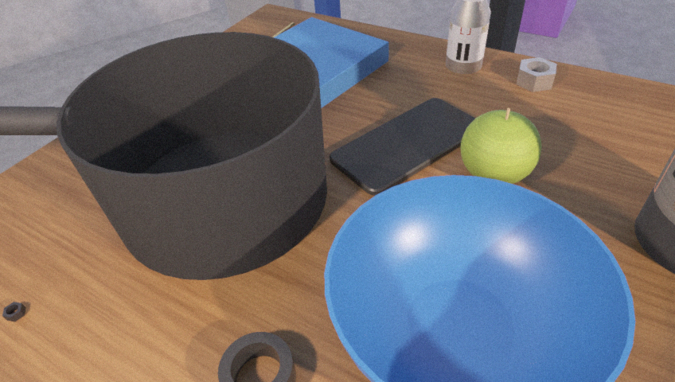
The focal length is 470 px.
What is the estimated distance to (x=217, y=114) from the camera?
1.636 ft

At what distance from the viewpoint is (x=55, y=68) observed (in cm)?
238.2

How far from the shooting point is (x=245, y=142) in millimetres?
502

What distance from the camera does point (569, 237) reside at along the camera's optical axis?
328 mm

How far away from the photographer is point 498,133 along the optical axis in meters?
0.40

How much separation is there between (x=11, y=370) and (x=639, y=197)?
515 millimetres

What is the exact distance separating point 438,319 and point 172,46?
0.33m

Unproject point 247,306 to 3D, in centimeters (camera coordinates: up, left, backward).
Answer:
(-8.8, 6.9, -36.1)

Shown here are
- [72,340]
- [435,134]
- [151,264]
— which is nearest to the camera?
[72,340]

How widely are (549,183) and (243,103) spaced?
1.008ft

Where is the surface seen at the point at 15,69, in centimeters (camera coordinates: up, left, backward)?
(61.3, 162.5, -239.6)

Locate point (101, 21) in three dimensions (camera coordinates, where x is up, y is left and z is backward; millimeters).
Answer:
(902, 1252, -2520)

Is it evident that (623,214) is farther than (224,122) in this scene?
No

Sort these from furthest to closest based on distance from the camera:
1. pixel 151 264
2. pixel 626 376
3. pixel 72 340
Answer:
pixel 151 264
pixel 72 340
pixel 626 376

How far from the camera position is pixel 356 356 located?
0.26 metres

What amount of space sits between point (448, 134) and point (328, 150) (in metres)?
0.12

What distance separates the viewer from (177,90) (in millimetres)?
467

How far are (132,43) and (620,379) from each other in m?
2.72

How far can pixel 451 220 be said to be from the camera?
0.37 m

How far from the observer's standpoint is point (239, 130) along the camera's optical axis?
514mm

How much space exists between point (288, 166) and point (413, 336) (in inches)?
5.83

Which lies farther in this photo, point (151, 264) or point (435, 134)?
point (435, 134)
